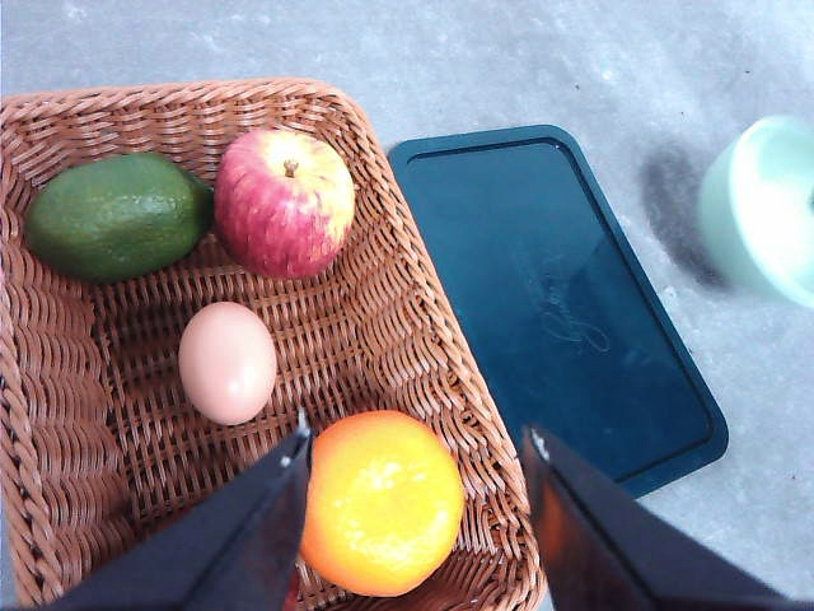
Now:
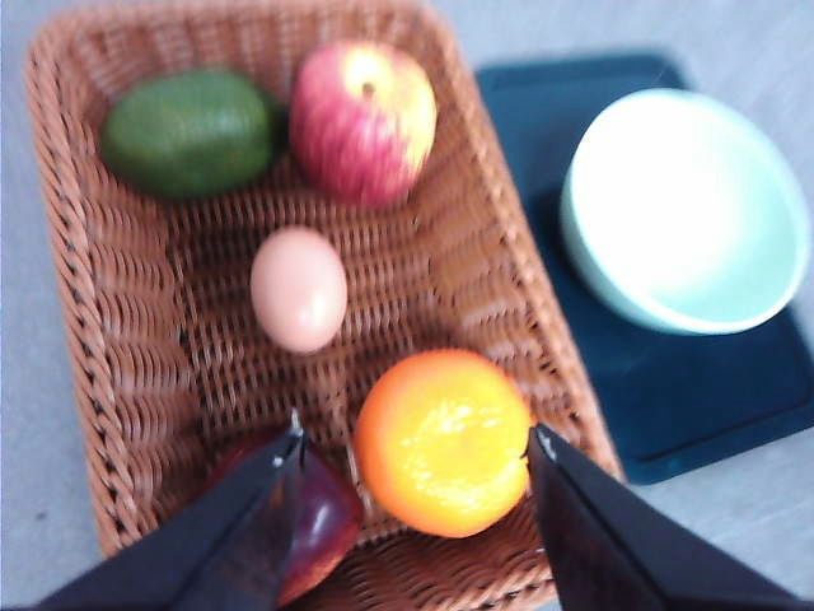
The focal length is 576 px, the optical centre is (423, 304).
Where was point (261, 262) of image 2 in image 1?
[189, 338]
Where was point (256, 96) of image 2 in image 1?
[182, 178]
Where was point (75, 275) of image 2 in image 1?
[1, 360]
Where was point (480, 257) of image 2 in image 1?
[402, 321]
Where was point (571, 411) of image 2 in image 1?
[494, 461]
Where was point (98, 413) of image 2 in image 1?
[24, 498]
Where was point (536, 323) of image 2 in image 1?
[457, 380]
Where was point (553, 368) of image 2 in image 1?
[475, 421]
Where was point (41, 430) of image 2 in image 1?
out of view
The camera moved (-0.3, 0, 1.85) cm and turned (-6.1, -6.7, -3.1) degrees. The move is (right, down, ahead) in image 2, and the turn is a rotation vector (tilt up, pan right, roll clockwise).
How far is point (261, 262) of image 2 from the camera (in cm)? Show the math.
Match in image 1: (189, 338)
Lens distortion: small
Without the rotation = (189, 338) rotated by (6.1, 6.7, 3.1) degrees = (264, 266)
Disparity in y = 266 − 262 = 4 px, too small to triangulate
Estimated depth ≈ 26.1 cm
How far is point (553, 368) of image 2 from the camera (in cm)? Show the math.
Match in image 1: (475, 421)
Lens distortion: small
Without the rotation = (475, 421) rotated by (6.1, 6.7, 3.1) degrees = (538, 364)
Disparity in x = 538 − 553 = -15 px
Pixels from centre = 538 − 423 = 115 px
Depth = (focal length × move right − pixels from centre × move ahead) ÷ disparity = (576 × (-0.3) − 115 × 1.85) ÷ (-15) = (-172.8 − 212.75) ÷ (-15) = -385.55 ÷ (-15) = 25.7 cm
